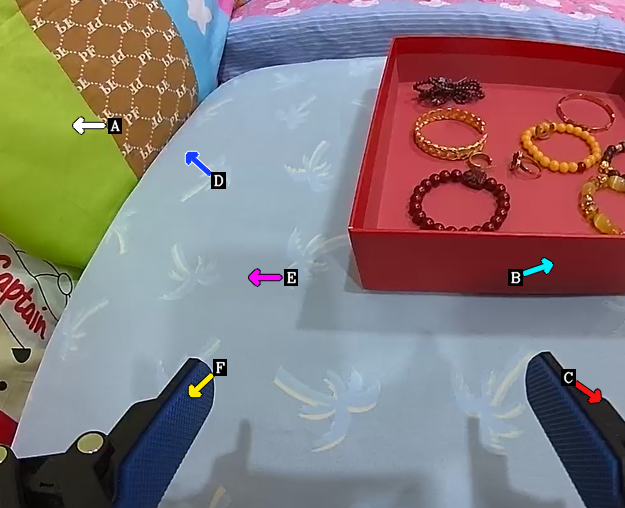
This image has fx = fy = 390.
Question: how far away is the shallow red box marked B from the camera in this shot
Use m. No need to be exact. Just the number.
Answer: 0.16

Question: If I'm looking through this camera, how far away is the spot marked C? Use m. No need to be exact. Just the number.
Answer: 0.07

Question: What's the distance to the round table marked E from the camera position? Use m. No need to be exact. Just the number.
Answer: 0.24

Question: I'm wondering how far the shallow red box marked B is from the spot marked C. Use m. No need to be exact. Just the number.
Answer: 0.10

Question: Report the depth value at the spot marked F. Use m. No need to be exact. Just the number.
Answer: 0.10

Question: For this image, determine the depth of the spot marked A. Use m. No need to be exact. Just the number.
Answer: 0.28

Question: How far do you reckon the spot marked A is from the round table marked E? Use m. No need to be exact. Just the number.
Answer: 0.21

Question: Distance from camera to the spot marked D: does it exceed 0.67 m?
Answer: No

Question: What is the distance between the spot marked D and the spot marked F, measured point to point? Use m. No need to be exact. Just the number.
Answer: 0.28

